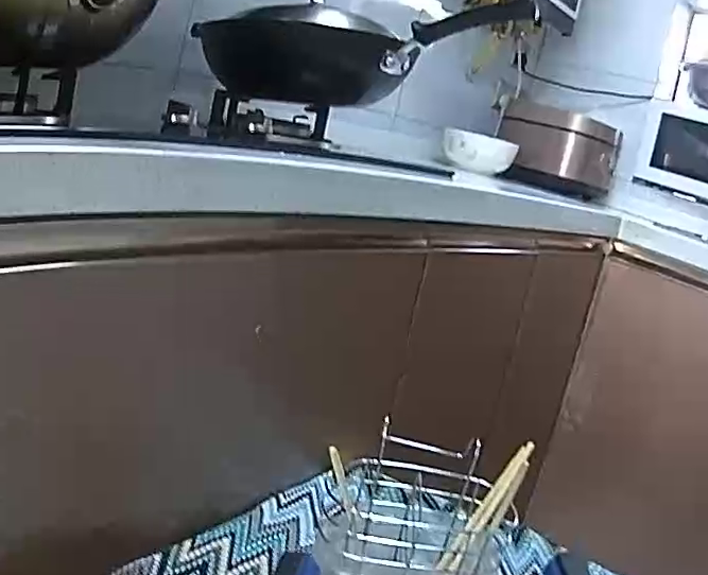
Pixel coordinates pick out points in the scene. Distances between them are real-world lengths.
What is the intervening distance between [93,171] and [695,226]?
1562mm

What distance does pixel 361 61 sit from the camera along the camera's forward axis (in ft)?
2.67

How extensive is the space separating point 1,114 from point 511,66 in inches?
58.76

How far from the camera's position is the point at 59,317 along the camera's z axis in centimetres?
42.8

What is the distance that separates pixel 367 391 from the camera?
2.429 feet

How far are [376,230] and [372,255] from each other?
2.5cm

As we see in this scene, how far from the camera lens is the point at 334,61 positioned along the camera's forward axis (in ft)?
2.65

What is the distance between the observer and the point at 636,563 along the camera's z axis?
1.16 metres

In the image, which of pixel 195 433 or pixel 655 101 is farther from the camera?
pixel 655 101

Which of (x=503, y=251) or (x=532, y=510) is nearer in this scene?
(x=503, y=251)

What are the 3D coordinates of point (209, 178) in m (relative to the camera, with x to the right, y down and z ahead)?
(-0.110, -0.084, 0.483)

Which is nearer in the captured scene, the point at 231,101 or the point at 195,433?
the point at 195,433

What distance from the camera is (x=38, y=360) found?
422 mm

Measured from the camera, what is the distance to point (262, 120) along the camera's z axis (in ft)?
2.94

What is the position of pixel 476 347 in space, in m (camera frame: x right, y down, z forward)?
(0.172, 0.083, 0.905)

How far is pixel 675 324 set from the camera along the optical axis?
1106mm

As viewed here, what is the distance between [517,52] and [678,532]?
1335 mm

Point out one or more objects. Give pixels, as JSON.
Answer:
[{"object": "wire utensil holder", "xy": [407, 571]}]
